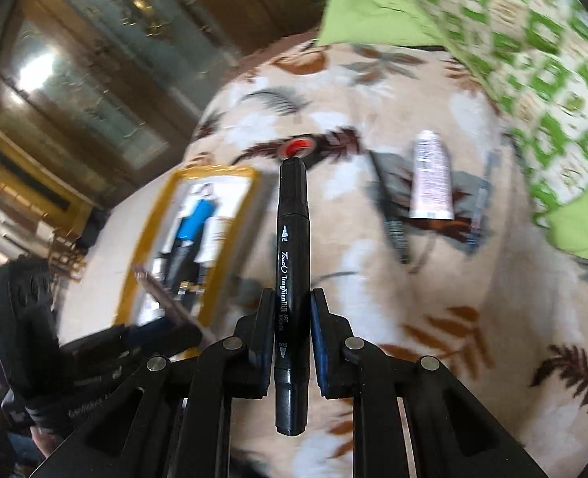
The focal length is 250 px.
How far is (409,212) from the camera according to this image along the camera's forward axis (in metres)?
0.222

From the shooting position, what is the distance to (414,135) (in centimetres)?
25.1

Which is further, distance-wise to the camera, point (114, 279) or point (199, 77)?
point (114, 279)

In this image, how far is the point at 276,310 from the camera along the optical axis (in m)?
0.113

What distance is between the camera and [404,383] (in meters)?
0.063

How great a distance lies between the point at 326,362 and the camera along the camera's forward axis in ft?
0.232

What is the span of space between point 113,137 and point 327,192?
5.993 ft

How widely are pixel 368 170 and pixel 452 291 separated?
0.157 metres

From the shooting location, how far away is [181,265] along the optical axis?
12.88 inches

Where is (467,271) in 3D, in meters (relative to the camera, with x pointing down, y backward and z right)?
(0.027, -0.172, 0.146)

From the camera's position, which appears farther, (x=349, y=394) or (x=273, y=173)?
(x=273, y=173)

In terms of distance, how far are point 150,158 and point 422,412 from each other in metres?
1.961

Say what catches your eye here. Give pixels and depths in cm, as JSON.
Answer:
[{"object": "black art marker", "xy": [292, 281], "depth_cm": 11.4}]

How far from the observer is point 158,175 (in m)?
1.722

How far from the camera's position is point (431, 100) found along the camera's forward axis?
0.813ft

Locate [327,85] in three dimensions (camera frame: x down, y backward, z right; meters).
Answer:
(-0.254, -0.357, 0.056)

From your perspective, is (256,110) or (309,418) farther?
(256,110)

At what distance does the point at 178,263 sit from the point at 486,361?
38.0 cm
